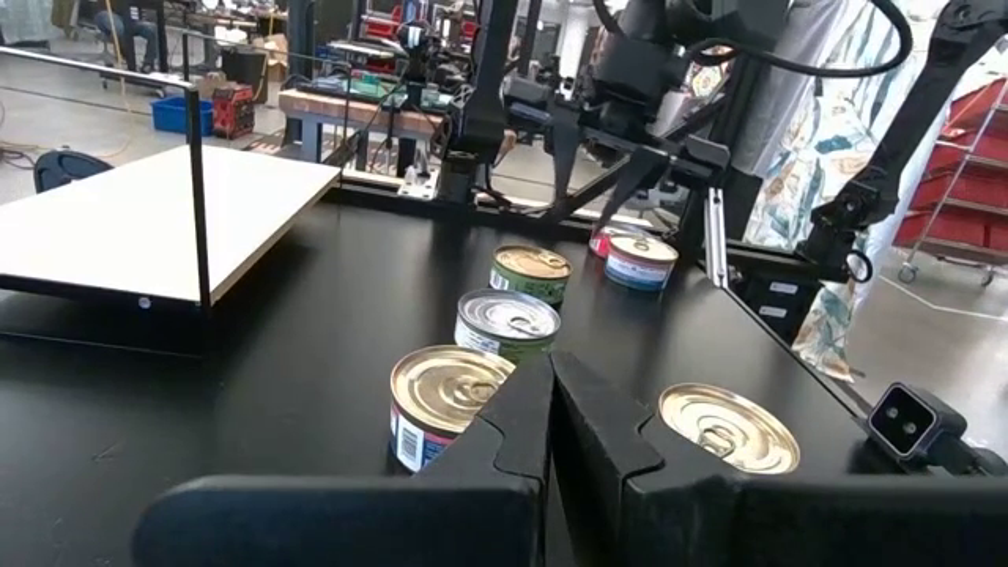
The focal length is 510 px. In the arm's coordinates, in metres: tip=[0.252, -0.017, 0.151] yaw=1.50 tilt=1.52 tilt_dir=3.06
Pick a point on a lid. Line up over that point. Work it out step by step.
Lid: at (506, 314)
Going straight down, the gripper lands: below the picture
Error right in the picture ≈ 0.009 m
Error up in the picture ≈ 0.276 m
Picture right, in the arm's axes = (cos(yaw), sin(yaw)) = (cos(1.50), sin(1.50)) = (0.071, 0.997)
Picture up, in the arm's axes = (-sin(yaw), cos(yaw)) = (-0.997, 0.071)
Move = error right × picture right + error up × picture up = 0.009 × (0.071, 0.997) + 0.276 × (-0.997, 0.071) = (-0.275, 0.029) m
Target = tip + move = (0.252, -0.017) + (-0.275, 0.029) = (-0.023, 0.012) m
Distance to move = √((-0.275)² + 0.029²) = 0.277 m
Already lined up (within 0.02 m)? 0.277 ≥ 0.02, so no
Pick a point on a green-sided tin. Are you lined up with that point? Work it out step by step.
Green-sided tin: at (529, 270)
Going straight down, the gripper lands: below the picture
Error right in the picture ≈ 0.035 m
Error up in the picture ≈ 0.405 m
Picture right, in the arm's axes = (cos(yaw), sin(yaw)) = (cos(1.50), sin(1.50)) = (0.071, 0.997)
Picture up, in the arm's axes = (-sin(yaw), cos(yaw)) = (-0.997, 0.071)
Move = error right × picture right + error up × picture up = 0.035 × (0.071, 0.997) + 0.405 × (-0.997, 0.071) = (-0.401, 0.064) m
Target = tip + move = (0.252, -0.017) + (-0.401, 0.064) = (-0.149, 0.047) m
Distance to move = √((-0.401)² + 0.064²) = 0.406 m
Lined up (within 0.02 m)? 0.406 ≥ 0.02, so no
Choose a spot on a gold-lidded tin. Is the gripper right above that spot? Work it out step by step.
Gold-lidded tin: at (709, 415)
Going straight down, the gripper lands: below the picture
Error right in the picture ≈ 0.140 m
Error up in the picture ≈ 0.171 m
Picture right, in the arm's axes = (cos(yaw), sin(yaw)) = (cos(1.50), sin(1.50)) = (0.071, 0.997)
Picture up, in the arm's axes = (-sin(yaw), cos(yaw)) = (-0.997, 0.071)
Move = error right × picture right + error up × picture up = 0.140 × (0.071, 0.997) + 0.171 × (-0.997, 0.071) = (-0.161, 0.152) m
Target = tip + move = (0.252, -0.017) + (-0.161, 0.152) = (0.091, 0.135) m
Distance to move = √((-0.161)² + 0.152²) = 0.221 m
Lined up (within 0.02 m)? 0.221 ≥ 0.02, so no
